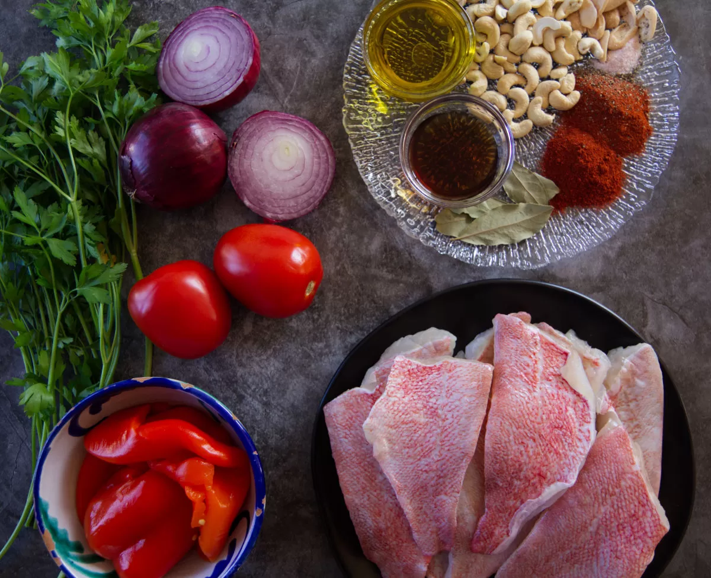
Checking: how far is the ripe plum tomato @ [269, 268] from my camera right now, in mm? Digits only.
491

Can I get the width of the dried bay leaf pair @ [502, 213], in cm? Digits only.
4.1

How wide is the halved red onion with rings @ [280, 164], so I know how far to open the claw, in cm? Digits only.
7.1

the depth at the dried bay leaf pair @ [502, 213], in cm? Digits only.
52.4

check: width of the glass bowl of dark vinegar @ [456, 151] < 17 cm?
yes

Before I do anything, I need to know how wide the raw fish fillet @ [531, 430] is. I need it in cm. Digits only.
6.5

